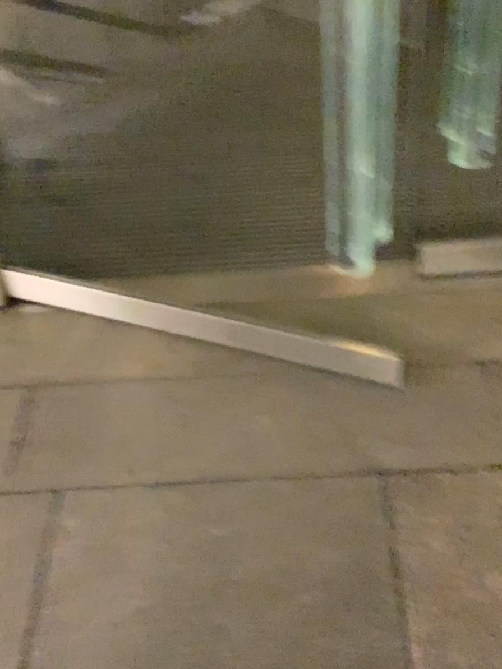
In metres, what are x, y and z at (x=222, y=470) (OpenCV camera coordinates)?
(-0.07, 0.33, 2.18)

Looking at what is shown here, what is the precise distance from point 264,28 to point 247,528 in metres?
2.66

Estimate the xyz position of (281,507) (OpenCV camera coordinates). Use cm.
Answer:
(7, 40, 208)

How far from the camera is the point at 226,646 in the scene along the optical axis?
6.04ft

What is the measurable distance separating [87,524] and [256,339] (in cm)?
67

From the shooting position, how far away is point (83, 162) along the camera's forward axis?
329 centimetres

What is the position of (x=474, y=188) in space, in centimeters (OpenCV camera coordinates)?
(75, -49, 298)

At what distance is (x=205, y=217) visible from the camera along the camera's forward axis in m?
2.98

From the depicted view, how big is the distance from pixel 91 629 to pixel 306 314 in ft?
3.49

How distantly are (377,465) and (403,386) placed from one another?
0.90ft

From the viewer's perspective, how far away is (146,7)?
4286 millimetres

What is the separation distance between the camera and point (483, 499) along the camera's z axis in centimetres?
205

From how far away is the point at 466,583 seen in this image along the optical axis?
1.90 m

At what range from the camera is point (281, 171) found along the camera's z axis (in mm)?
3143

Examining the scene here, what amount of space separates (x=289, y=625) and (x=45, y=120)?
238cm

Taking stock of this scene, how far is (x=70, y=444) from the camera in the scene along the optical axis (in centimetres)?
227

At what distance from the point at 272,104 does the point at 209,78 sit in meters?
0.36

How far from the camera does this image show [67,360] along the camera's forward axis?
2491 mm
